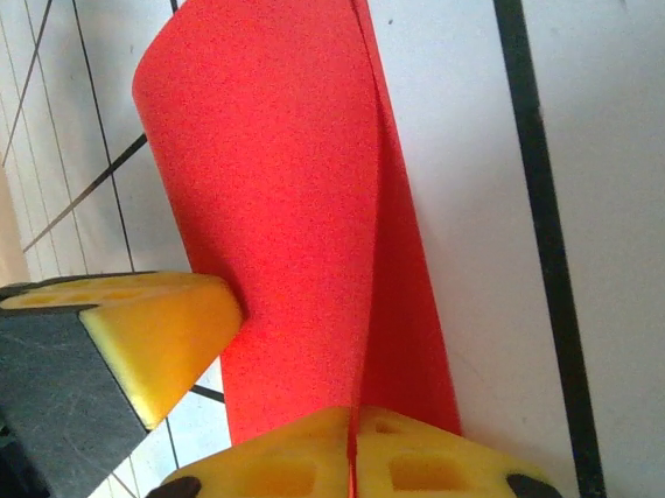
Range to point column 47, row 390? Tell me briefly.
4.5 inches, roughly.
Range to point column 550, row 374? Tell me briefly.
2.7 inches, roughly.
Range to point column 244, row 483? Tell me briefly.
2.6 inches, roughly.
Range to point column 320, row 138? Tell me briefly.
3.9 inches, roughly.
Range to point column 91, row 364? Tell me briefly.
4.4 inches, roughly.
